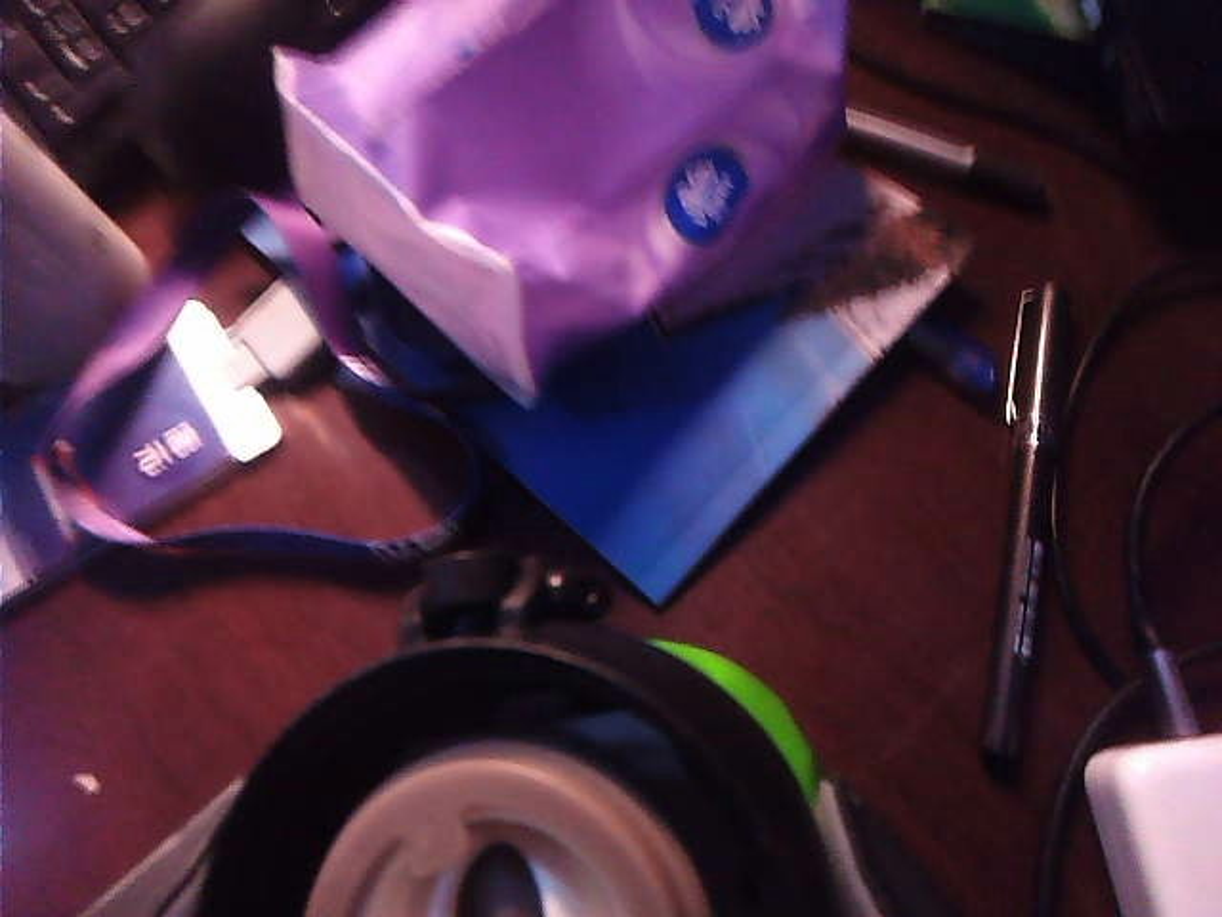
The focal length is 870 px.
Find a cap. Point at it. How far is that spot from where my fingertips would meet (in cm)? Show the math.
Where the fingertips would meet: pixel (540, 793), depth: about 9.6 cm
Cap: pixel (512, 805), depth: about 8.2 cm
Forward = object depth - fingertip depth = 8.2 - 9.6 = -1.4 cm
Right of the fingertips: about -0.1 cm
Down from the fingertips: about -0.4 cm
Straight-line distance = sqrt(forward^2 + right^2 + down^2) = sqrt((-1.4)^2 + (-0.1)^2 + (-0.4)^2) = 1.5 cm
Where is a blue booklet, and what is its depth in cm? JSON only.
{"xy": [716, 449], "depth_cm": 25.2}
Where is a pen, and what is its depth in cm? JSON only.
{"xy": [1016, 554], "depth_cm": 23.3}
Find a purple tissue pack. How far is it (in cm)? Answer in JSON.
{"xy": [575, 161], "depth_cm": 21.7}
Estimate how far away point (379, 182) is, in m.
0.200
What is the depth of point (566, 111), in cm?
21.4
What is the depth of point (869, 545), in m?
0.245
